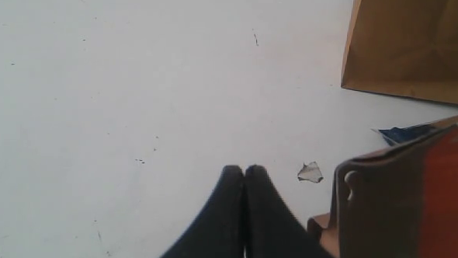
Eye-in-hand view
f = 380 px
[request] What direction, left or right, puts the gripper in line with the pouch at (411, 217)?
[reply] right
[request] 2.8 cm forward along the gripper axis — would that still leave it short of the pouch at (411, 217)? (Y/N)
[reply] N
